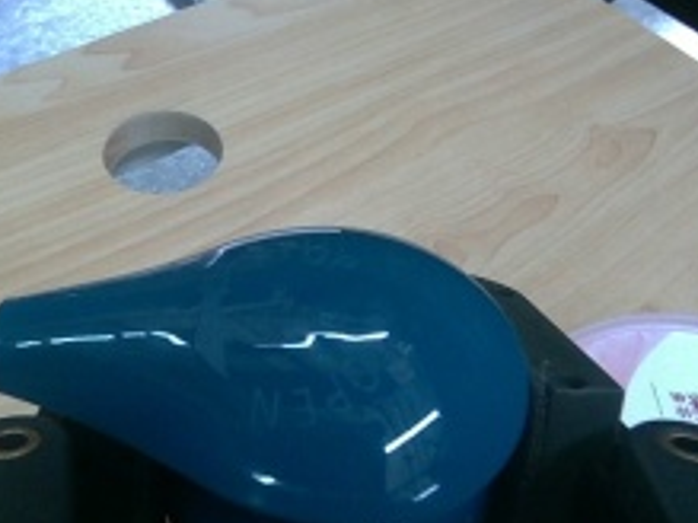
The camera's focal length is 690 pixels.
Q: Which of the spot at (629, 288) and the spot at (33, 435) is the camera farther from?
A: The spot at (629, 288)
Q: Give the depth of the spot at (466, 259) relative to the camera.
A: Roughly 27cm
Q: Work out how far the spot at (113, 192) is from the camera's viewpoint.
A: Roughly 27cm
